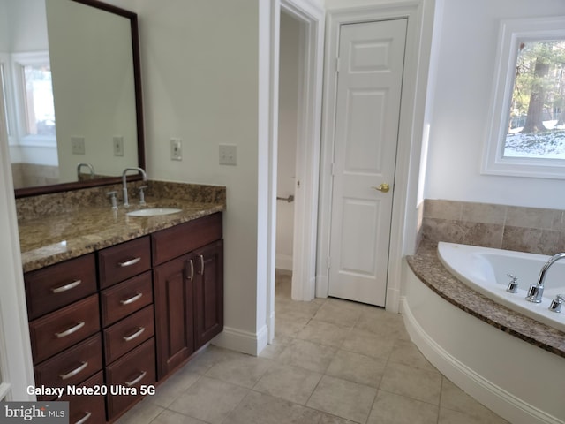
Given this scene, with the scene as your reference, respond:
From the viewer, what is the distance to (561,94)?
2.77m

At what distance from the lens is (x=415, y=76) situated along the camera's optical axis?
104 inches

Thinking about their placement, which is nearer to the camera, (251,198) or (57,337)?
(57,337)

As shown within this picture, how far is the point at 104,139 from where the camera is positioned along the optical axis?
2236 mm

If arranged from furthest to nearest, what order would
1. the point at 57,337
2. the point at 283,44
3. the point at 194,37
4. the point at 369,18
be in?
the point at 283,44, the point at 369,18, the point at 194,37, the point at 57,337

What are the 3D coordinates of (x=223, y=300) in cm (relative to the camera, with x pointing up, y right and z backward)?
(-53, -35, -238)

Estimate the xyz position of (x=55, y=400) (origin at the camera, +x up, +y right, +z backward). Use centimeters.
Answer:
(-65, -79, -139)

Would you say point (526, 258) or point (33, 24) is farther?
point (526, 258)

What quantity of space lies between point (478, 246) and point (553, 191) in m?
0.63

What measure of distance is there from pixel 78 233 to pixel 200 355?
112 centimetres

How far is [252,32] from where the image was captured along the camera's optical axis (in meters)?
2.03

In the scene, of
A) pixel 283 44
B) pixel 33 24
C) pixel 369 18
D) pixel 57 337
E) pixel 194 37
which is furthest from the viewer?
pixel 283 44

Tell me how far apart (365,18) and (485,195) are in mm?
1583

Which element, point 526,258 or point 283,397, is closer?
point 283,397

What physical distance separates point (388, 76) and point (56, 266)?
2.31 m

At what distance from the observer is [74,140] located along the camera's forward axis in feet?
6.81

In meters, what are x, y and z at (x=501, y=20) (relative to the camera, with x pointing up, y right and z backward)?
(1.34, 1.53, -2.79)

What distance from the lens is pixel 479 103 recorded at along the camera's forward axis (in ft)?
9.68

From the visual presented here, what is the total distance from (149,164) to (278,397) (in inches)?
59.9

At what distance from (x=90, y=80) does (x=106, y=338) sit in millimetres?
1360

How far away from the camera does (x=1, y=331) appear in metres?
0.97

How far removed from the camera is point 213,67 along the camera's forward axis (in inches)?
84.9

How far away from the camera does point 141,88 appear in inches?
92.7
